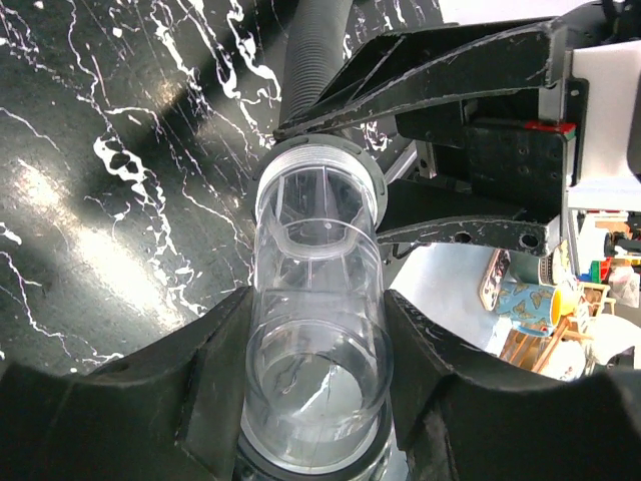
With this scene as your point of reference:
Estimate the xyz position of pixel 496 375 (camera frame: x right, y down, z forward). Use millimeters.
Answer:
(31, 23, 69)

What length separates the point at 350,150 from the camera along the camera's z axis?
0.174 metres

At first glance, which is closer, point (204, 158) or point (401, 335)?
point (401, 335)

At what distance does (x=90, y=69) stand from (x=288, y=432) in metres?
0.300

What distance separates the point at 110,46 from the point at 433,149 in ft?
0.830

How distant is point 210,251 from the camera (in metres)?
0.366

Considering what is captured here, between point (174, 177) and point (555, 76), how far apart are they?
287 millimetres

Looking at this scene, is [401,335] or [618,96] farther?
[618,96]

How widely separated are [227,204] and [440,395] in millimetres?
332

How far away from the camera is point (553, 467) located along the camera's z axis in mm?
42

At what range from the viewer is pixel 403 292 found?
60.2 centimetres

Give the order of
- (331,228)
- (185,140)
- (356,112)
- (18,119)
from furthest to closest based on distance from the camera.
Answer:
(185,140) → (18,119) → (356,112) → (331,228)

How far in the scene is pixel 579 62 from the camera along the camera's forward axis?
0.153 metres

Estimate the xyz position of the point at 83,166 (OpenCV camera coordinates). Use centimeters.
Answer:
(-17.6, -5.7, 28.6)

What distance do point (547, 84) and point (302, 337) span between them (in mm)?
128

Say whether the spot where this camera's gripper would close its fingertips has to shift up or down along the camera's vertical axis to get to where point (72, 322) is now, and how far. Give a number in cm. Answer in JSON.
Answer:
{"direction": "down", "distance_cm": 3.9}

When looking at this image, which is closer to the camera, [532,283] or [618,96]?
[618,96]

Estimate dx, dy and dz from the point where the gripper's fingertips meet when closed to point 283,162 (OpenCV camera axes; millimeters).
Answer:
(-14, -54, 17)

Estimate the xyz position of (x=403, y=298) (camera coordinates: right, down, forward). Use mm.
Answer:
(27, 18, 130)

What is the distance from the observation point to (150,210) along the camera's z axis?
0.324 metres

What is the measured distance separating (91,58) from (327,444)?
312 millimetres

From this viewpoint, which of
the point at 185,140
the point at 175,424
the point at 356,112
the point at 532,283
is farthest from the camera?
the point at 532,283

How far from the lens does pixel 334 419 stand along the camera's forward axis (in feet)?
0.358

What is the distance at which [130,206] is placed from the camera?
1.023ft

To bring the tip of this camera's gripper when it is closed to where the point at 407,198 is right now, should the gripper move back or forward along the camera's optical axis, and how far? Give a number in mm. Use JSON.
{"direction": "forward", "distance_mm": 73}

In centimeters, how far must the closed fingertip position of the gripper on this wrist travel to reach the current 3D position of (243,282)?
25.8

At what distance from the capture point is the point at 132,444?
0.055 meters
